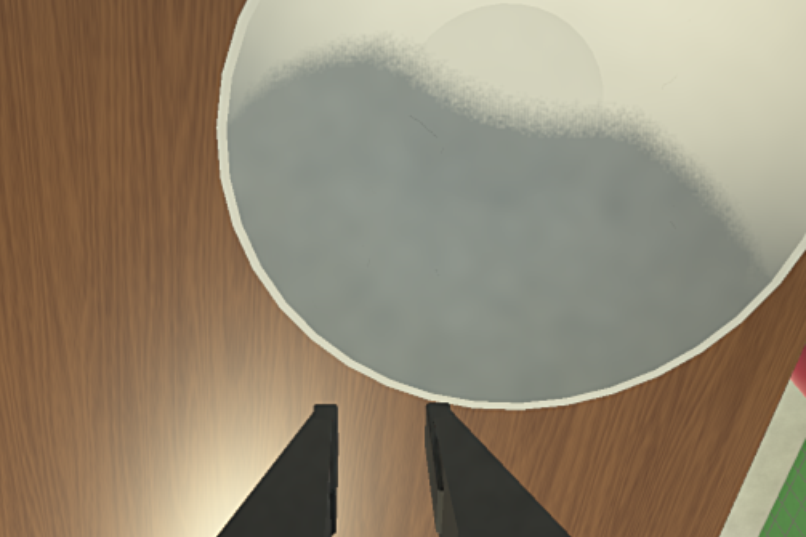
TCP to the bowl @ (526,104) along tool axis:
13.6 cm.
sideways offset of the bowl @ (526,104) from fingertips:
Right by 6.0 cm.
point (479,213) vs point (48,387) nearest fingers:
Point (479,213).
